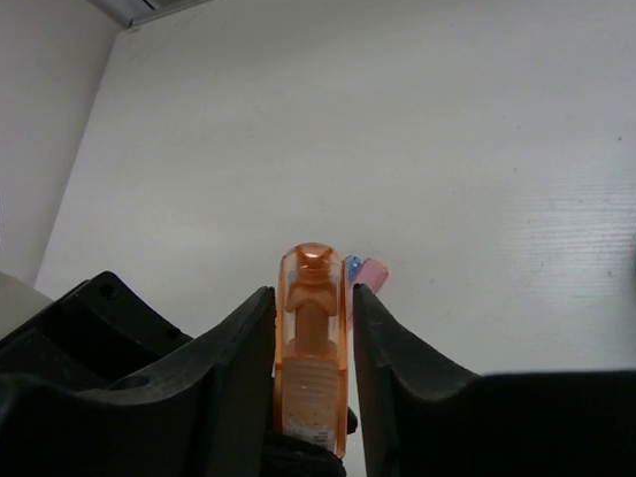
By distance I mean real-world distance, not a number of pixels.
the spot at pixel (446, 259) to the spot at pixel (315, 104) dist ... 26.4cm
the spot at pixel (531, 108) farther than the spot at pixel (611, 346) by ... 8.7cm
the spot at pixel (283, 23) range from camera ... 64.2cm
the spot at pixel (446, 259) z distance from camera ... 42.3cm
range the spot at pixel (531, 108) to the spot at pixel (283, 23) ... 37.9cm
